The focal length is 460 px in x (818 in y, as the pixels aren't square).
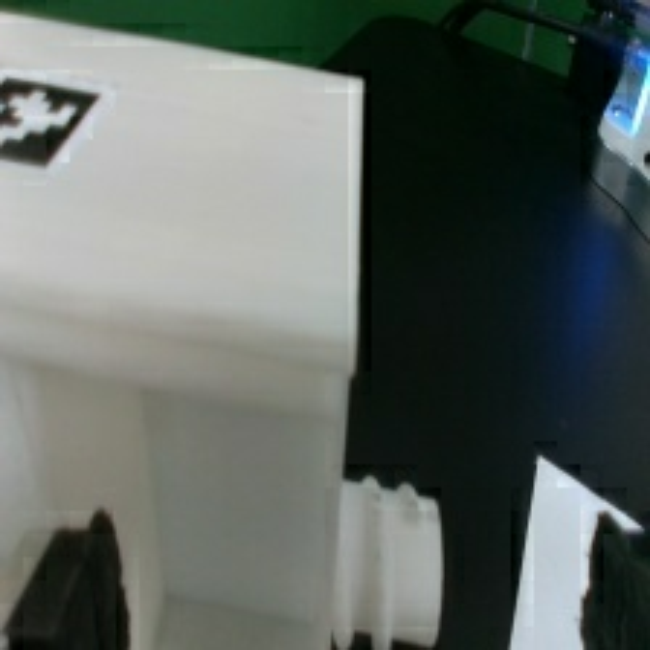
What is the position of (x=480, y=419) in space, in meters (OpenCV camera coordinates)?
(0.079, 0.029, 0.240)

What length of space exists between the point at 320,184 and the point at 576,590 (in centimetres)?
17.0

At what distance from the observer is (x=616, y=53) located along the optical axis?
38.2cm

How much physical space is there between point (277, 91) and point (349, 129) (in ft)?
0.06

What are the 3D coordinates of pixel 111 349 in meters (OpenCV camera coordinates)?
(-0.033, 0.003, 0.070)

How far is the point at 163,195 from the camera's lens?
7.9cm

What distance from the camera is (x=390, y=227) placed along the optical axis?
0.33 metres

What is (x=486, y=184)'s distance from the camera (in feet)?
1.23

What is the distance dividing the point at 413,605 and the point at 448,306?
18.4cm

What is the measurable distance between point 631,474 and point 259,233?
0.746 ft

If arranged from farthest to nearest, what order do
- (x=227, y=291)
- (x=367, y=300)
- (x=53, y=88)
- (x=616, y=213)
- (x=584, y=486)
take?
(x=616, y=213), (x=367, y=300), (x=584, y=486), (x=53, y=88), (x=227, y=291)

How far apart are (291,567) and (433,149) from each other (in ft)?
0.94

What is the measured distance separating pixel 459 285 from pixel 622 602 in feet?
0.76

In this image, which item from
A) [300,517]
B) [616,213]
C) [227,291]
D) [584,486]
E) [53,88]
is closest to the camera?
[227,291]

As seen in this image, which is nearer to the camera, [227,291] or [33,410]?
[227,291]

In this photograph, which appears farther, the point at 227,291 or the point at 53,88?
the point at 53,88

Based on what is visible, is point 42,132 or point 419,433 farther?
point 419,433

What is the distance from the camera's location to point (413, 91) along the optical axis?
463 mm

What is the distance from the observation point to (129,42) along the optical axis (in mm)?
112

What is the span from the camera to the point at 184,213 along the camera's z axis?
7.7cm

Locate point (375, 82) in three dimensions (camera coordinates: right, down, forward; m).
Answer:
(0.047, -0.136, 0.467)

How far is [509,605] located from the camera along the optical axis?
18.8cm

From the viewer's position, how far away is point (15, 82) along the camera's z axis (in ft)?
0.32
